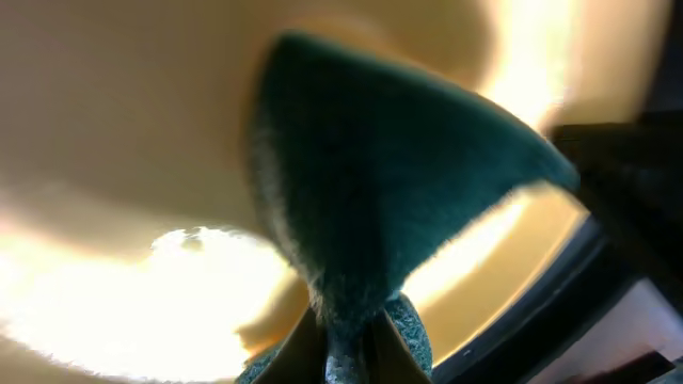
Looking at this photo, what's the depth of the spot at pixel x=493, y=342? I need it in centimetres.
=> Around 21.0 cm.
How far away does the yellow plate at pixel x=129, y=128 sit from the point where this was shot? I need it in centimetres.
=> Around 7.3 cm.
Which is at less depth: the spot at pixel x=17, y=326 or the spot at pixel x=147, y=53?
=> The spot at pixel x=147, y=53.
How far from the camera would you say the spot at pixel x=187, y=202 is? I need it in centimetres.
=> Around 8.6 cm.
